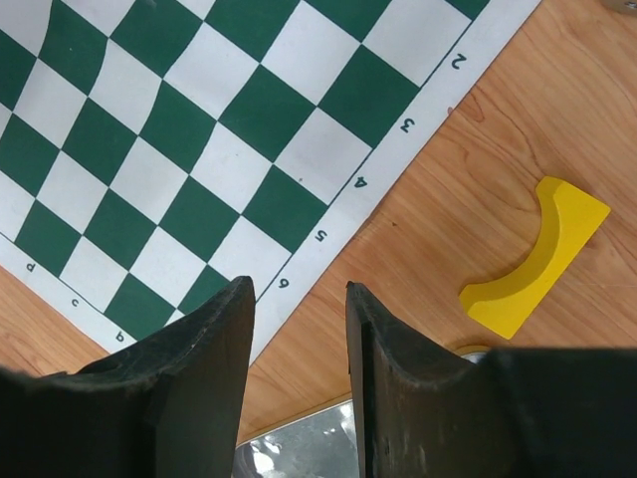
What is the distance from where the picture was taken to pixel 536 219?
21.4 centimetres

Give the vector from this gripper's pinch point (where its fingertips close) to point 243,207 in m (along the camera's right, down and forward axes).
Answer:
(-0.035, -0.035, 0.089)

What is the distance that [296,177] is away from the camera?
0.228 m

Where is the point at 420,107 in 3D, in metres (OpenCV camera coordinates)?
(0.050, -0.065, 0.210)

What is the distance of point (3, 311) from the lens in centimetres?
28.7

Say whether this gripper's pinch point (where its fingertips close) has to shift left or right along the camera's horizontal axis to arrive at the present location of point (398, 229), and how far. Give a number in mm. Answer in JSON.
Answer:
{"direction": "right", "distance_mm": 50}

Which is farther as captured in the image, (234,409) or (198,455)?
(234,409)

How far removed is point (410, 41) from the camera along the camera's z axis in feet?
0.670

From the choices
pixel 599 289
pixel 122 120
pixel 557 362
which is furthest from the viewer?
pixel 122 120

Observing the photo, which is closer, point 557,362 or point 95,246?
point 557,362

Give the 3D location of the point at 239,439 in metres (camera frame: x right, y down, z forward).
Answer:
(-0.051, 0.130, 0.276)

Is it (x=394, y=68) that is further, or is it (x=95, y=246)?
(x=95, y=246)

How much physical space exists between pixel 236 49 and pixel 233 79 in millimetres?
15

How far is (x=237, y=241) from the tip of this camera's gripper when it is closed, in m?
0.103

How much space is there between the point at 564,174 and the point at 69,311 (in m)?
0.301

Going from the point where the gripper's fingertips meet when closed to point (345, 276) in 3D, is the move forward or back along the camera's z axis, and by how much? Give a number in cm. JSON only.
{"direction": "forward", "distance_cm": 8.9}

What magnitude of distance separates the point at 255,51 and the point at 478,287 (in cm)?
16.7

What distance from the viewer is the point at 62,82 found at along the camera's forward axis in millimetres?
241

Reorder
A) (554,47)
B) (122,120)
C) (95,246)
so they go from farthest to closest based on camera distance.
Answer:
1. (95,246)
2. (122,120)
3. (554,47)

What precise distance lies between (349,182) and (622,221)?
0.134 metres

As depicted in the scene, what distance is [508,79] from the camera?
20.1cm

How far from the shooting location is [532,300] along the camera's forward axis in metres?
0.199

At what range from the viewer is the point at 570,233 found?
0.189 meters

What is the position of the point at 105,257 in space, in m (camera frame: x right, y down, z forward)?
(-0.132, 0.011, 0.262)

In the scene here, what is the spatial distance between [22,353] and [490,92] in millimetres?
336

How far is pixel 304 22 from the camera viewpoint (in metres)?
0.211

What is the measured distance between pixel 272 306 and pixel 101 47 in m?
0.173
